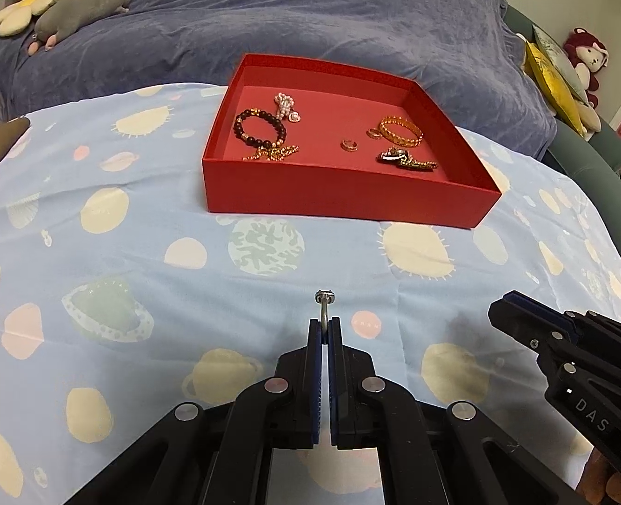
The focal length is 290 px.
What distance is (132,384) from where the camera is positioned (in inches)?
4.90

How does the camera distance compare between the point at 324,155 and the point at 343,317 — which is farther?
the point at 324,155

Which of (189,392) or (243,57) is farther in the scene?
(243,57)

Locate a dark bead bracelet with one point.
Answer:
(259, 127)

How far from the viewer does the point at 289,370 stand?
0.089m

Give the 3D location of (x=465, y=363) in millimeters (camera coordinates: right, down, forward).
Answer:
(106, 77, 168)

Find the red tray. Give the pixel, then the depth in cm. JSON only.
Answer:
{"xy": [339, 205], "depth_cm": 21.0}

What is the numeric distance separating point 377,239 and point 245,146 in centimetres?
14.9

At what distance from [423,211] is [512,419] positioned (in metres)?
0.182

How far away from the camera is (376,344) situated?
16.8 centimetres

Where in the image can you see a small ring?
[350, 145]

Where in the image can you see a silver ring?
[325,299]

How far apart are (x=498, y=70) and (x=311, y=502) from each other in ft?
4.557

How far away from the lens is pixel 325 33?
24.50 inches

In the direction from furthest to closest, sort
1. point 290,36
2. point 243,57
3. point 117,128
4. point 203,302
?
point 290,36 > point 243,57 > point 117,128 > point 203,302

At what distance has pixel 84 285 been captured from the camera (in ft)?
0.483

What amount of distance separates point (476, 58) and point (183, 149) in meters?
1.196

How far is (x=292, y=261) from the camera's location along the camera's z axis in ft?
0.627

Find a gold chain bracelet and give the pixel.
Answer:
[401, 130]

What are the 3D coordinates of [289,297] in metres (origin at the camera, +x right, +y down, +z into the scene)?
(-0.013, 0.027, 0.176)

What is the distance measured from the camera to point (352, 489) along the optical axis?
0.373 ft

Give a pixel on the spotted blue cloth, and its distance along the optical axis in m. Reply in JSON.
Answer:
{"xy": [93, 271], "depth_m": 0.155}

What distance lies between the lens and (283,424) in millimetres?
67
